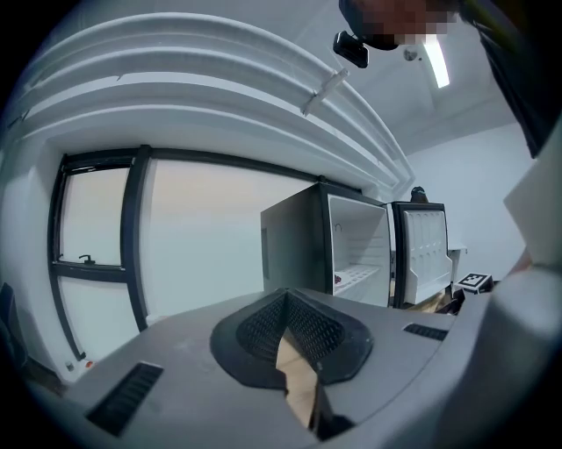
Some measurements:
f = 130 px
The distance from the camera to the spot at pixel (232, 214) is 95.2 centimeters.
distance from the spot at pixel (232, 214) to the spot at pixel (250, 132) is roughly 59.6 centimeters
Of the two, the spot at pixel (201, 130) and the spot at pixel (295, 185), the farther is the spot at pixel (295, 185).
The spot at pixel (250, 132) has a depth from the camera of 78.3 centimeters.
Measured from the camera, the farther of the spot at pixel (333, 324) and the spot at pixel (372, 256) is the spot at pixel (372, 256).
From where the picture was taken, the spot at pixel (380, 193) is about 182.7 centimeters away.
